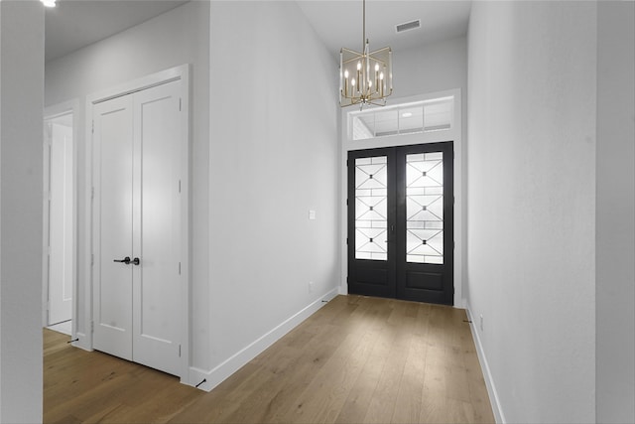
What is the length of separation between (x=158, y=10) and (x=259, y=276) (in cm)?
241

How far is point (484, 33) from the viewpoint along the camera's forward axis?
241 cm

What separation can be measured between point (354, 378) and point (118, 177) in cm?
273

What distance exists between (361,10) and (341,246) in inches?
128

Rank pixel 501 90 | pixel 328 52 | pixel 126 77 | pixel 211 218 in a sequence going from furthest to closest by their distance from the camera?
pixel 328 52, pixel 126 77, pixel 211 218, pixel 501 90

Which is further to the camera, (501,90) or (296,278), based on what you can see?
(296,278)

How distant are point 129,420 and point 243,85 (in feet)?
8.47

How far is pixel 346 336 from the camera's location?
10.3ft

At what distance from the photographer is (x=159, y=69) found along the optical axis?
2459mm

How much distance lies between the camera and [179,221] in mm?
2355

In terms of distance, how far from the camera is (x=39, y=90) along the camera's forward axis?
967 mm

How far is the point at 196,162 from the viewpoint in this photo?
7.39 ft

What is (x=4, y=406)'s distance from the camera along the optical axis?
34.8 inches

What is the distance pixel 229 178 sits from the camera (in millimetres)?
2410

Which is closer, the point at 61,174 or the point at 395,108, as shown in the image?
the point at 61,174

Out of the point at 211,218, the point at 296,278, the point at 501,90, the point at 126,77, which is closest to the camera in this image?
the point at 501,90

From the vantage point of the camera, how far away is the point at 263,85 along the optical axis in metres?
2.88

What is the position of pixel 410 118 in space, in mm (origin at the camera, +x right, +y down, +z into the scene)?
(1422, -1430, 4520)

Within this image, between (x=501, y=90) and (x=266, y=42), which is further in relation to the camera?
(x=266, y=42)

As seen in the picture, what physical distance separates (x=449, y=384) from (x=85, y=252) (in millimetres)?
3504

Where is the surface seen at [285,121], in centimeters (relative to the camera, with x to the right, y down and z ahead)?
(-36, -100, 327)

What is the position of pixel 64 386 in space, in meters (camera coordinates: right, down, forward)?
(-1.92, 1.33, 2.25)

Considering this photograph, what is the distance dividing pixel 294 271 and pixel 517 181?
8.30 feet
